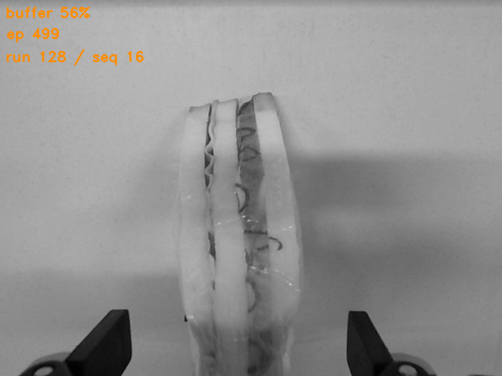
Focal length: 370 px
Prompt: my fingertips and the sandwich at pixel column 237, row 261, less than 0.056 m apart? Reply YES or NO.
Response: YES

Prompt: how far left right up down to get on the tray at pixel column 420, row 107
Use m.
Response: 0.097 to the right; 0.094 up

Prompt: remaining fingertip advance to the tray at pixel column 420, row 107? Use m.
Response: 0.057

